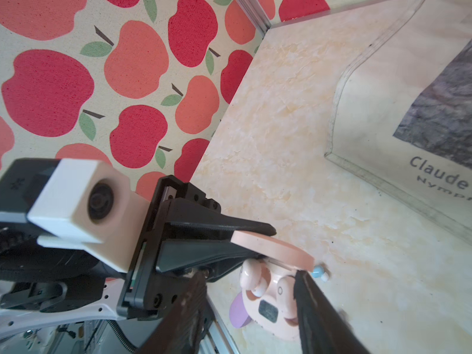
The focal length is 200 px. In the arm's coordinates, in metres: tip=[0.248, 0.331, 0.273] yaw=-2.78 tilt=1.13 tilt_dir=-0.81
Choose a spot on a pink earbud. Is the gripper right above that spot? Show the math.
Pink earbud: at (285, 285)
Where the gripper would land: (371, 290)
Offset right in the image: about -0.004 m
Offset up in the image: about 0.000 m
Image right, in the arm's axes = (cos(yaw), sin(yaw)) = (cos(-2.78), sin(-2.78)) = (-0.935, -0.354)
Image up, in the arm's axes = (-sin(yaw), cos(yaw)) = (0.354, -0.935)
Move = offset right * image right + offset up * image up = -0.004 * (-0.935, -0.354) + 0.000 * (0.354, -0.935) = (0.004, 0.001) m
New position = tip + move = (0.248, 0.331) + (0.004, 0.001) = (0.252, 0.332) m
Length of the move = sqrt(0.004^2 + 0.001^2) = 0.004 m
Lined up (within 0.02 m)? 0.004 < 0.02, so yes
